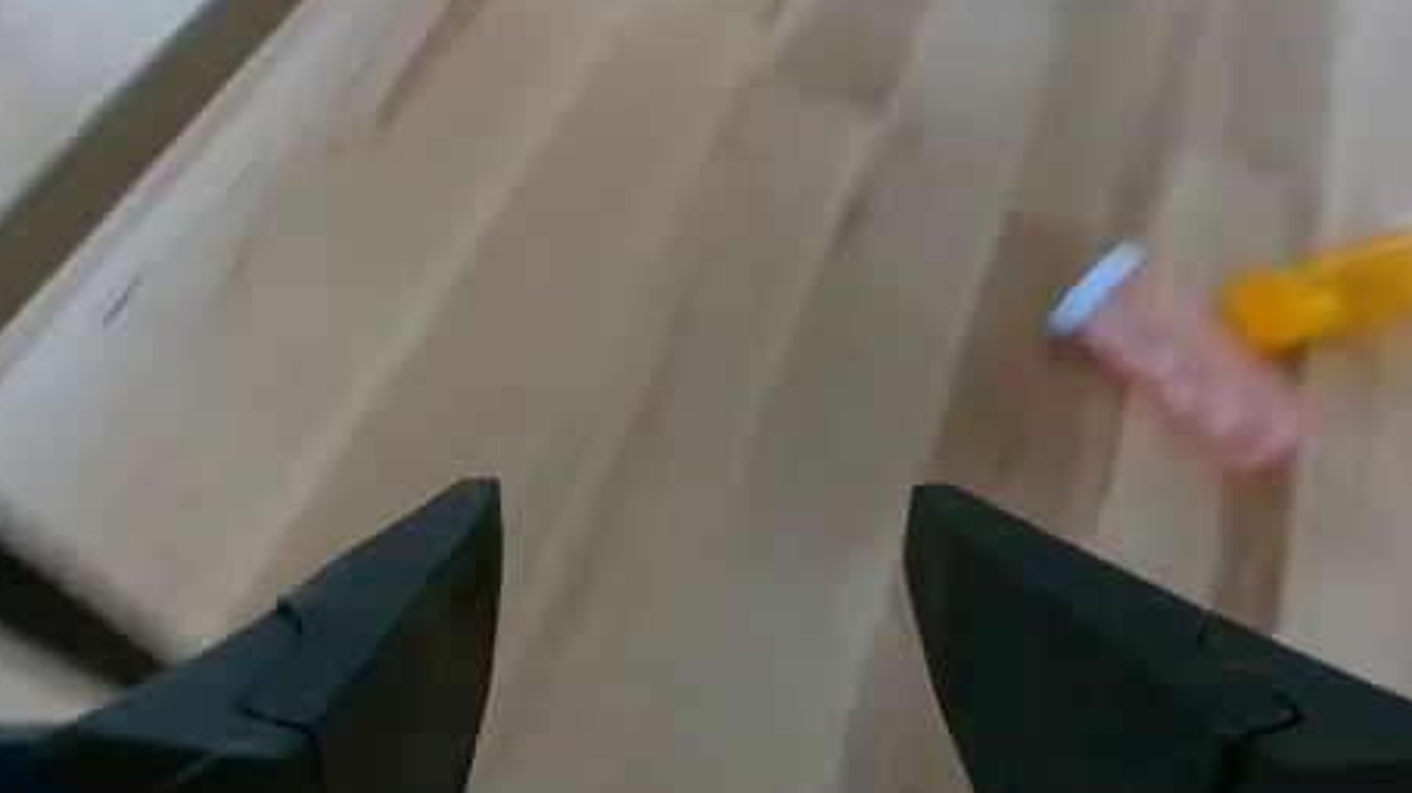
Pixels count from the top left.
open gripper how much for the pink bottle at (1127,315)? It measures about 2.5 cm.
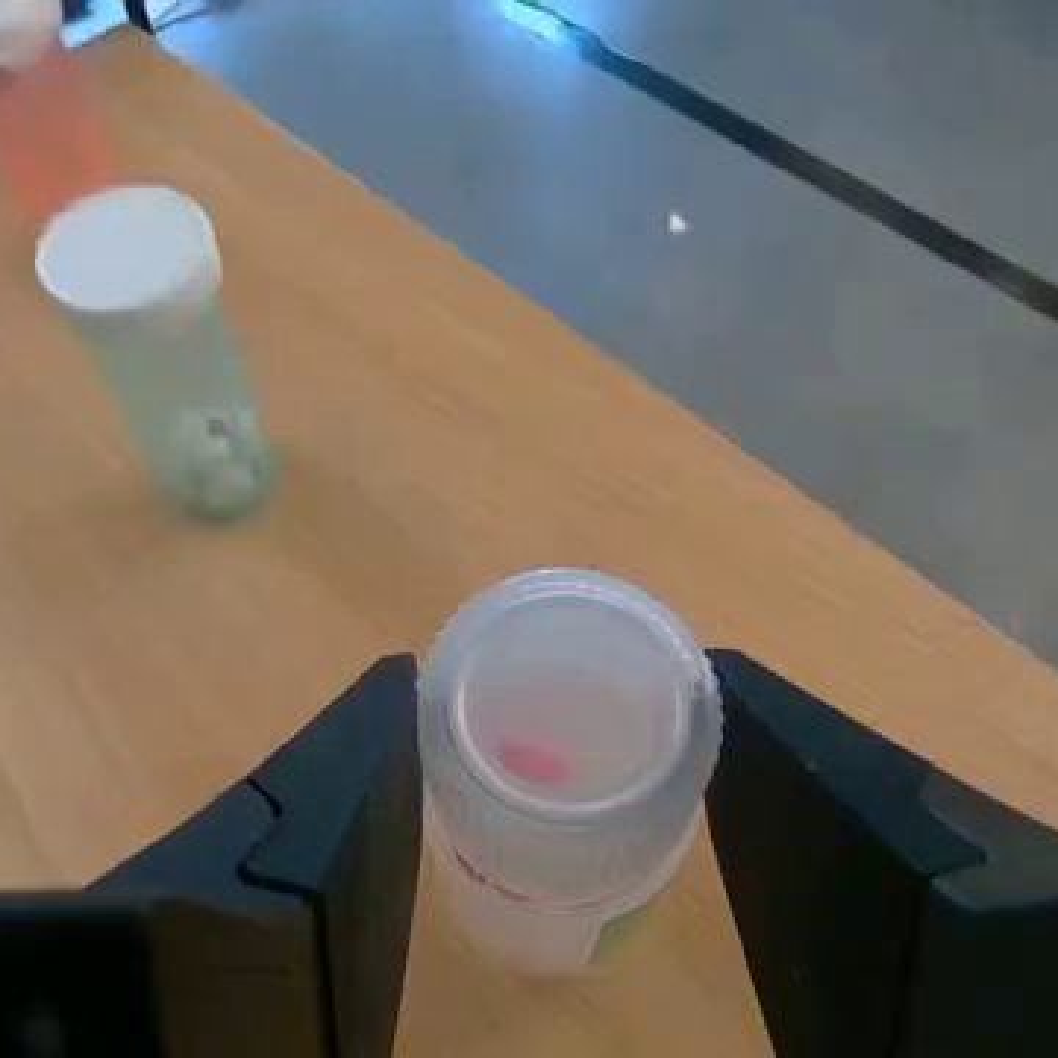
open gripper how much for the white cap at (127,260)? It measures about 2.6 cm.
